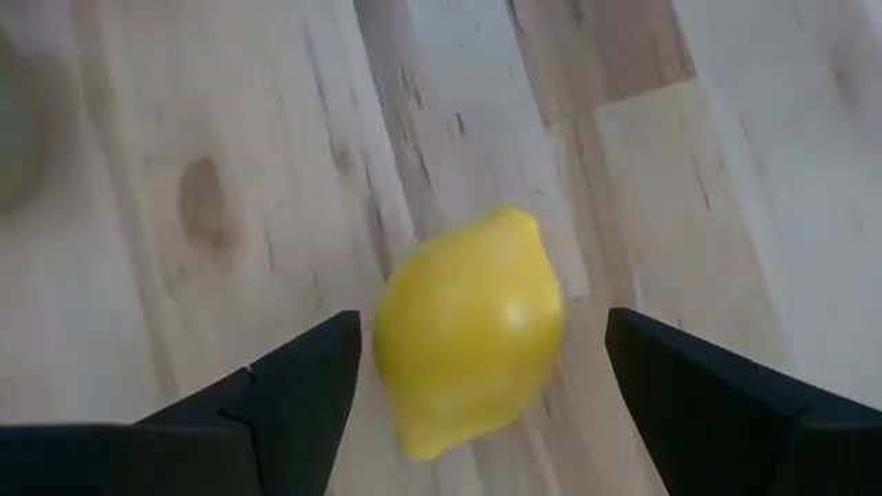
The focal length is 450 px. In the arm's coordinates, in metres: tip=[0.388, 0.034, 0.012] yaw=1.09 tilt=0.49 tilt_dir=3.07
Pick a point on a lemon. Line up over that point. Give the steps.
Lemon: pixel (469, 331)
Where the gripper would land: (493, 323)
Gap right in the image ≈ -0.003 m
Gap up in the image ≈ -0.001 m
Image right, in the arm's axes = (cos(yaw), sin(yaw)) = (cos(1.09), sin(1.09)) = (0.462, 0.887)
Image up, in the arm's axes = (-sin(yaw), cos(yaw)) = (-0.887, 0.462)
Move = gap right * image right + gap up * image up = -0.003 * (0.462, 0.887) + (-0.001) * (-0.887, 0.462) = (0.000, -0.003) m
Target = tip + move = (0.388, 0.034) + (0.000, -0.003) = (0.388, 0.031) m
Length of the move = sqrt(0.000^2 + (-0.003)^2) = 0.003 m
Lined up before moving (within 0.02 m)? 0.003 < 0.02, so yes
